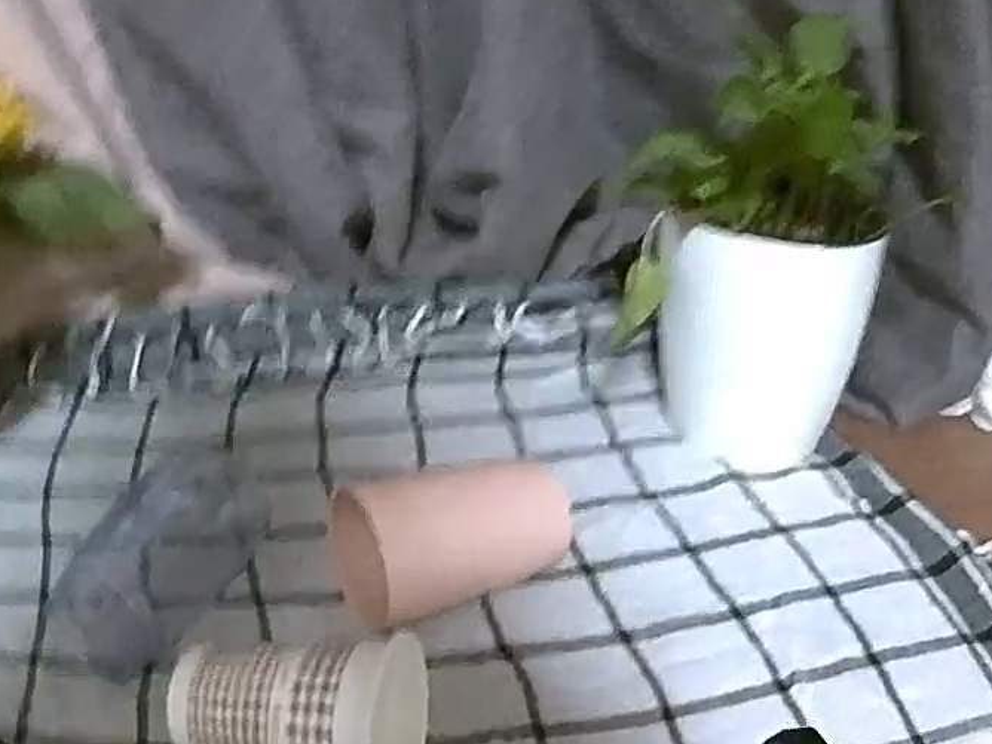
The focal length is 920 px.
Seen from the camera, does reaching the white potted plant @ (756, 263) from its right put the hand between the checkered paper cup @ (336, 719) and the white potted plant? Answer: no
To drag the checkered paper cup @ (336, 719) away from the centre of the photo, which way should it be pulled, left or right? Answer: left
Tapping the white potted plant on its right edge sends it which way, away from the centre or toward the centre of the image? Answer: toward the centre
